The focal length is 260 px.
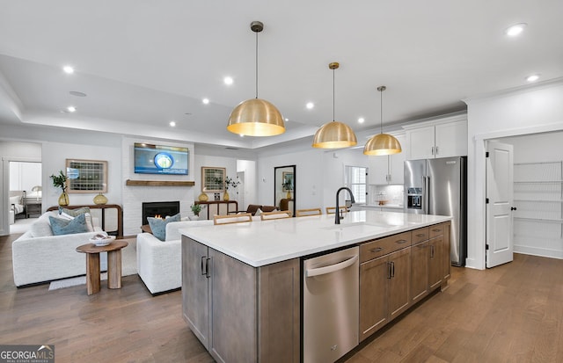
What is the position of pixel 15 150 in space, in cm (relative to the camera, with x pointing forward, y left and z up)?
(711, 727, 84)

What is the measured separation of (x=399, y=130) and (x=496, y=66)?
2.45 metres

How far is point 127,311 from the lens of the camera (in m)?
2.64

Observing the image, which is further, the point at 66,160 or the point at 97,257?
the point at 66,160

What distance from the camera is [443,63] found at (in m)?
2.98

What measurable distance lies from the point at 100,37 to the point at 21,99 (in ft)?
12.7

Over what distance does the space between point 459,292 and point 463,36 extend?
282 centimetres

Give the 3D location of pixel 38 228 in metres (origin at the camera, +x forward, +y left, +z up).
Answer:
(3.49, 3.26, -0.62)

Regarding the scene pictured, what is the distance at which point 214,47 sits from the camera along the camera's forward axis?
2611 mm

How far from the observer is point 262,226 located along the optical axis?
2.60m

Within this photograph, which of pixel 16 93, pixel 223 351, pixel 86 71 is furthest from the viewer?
pixel 16 93

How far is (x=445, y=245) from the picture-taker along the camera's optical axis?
315 centimetres

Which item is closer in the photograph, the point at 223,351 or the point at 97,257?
the point at 223,351

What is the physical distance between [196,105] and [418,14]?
4111 millimetres

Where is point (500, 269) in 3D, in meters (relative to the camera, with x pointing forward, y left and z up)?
(3.98, -3.36, -1.35)

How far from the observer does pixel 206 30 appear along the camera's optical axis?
2.33 meters

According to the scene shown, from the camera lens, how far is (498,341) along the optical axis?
2.16 metres

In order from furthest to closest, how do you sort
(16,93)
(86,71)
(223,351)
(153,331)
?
(16,93) → (86,71) → (153,331) → (223,351)

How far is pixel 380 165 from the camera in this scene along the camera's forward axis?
5.93m

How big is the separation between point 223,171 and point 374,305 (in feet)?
24.8

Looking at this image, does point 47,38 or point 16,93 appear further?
point 16,93

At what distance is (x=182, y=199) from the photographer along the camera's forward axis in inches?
305

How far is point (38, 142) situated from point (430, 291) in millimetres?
8270
